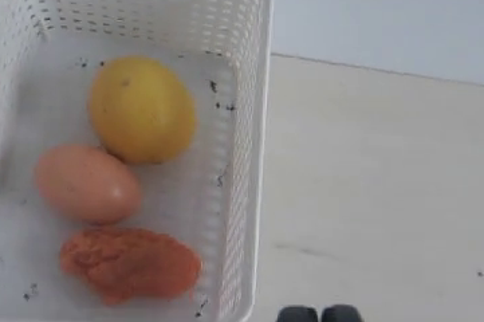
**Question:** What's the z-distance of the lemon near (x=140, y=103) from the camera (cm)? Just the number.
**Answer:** 35.3

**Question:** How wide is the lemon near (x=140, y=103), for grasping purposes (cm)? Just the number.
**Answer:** 5.7

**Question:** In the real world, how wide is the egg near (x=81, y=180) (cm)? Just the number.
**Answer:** 5.5

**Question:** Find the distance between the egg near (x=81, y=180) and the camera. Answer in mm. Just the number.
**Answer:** 344

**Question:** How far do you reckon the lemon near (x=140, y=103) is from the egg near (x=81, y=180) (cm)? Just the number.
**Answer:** 5.0

